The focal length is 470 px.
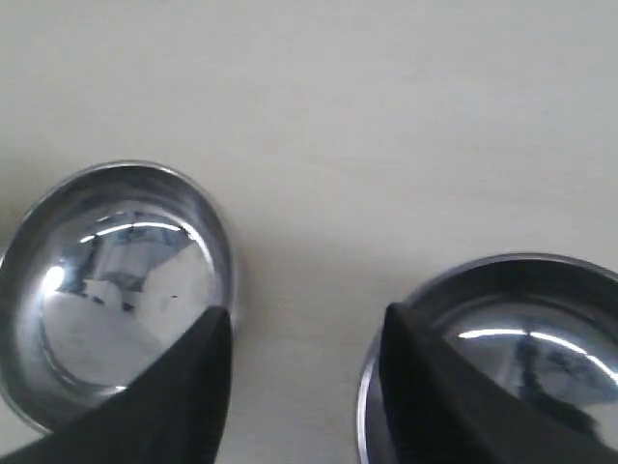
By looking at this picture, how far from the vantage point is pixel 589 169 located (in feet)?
0.876

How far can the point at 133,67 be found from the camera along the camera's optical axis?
0.353 metres

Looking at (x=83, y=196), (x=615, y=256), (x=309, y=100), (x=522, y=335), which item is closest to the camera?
(x=522, y=335)

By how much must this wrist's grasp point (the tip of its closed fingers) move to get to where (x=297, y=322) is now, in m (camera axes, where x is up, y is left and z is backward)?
(-0.033, 0.005, -0.162)

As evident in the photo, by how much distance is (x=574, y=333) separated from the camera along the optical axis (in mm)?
208

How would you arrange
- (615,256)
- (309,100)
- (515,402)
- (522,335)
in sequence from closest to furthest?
(515,402) → (522,335) → (615,256) → (309,100)

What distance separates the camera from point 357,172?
11.65 inches

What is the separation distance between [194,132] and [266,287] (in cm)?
11.9

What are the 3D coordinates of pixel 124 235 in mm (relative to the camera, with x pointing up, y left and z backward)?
(-14, 114, -296)

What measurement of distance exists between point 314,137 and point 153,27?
0.157 meters

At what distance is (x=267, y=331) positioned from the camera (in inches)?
11.21

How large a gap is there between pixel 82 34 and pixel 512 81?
0.314 m

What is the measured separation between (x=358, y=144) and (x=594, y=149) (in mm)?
132

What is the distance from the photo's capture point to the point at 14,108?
1.206 ft

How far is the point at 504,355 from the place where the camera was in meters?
0.214

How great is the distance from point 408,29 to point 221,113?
13.6 centimetres

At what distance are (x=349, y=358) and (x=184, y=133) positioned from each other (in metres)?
0.184

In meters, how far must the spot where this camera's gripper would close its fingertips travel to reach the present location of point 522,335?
0.136

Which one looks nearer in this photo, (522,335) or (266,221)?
(522,335)

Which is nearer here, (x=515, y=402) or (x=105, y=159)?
(x=515, y=402)

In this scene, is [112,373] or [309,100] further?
[309,100]

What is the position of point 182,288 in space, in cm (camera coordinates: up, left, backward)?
(-4.8, 7.9, -30.0)

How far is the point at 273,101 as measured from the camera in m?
0.321

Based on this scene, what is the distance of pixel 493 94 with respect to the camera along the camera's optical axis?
0.289 metres

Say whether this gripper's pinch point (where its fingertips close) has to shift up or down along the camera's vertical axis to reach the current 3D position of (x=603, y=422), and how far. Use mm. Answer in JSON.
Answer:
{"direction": "down", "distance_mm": 58}

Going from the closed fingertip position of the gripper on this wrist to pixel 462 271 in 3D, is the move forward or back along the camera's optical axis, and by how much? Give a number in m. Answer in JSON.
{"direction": "forward", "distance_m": 0.085}

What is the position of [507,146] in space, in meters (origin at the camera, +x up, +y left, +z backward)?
(0.038, -0.117, -0.280)
